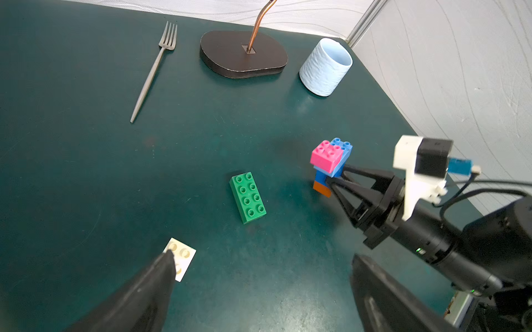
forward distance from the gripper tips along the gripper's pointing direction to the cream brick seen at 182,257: 7.4 cm
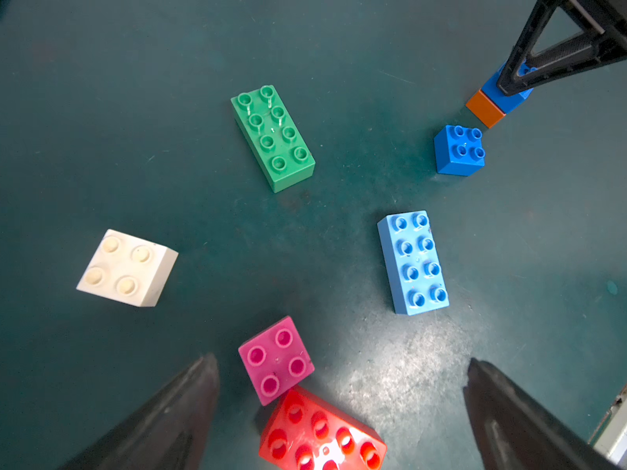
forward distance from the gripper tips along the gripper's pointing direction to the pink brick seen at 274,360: 3.5 cm
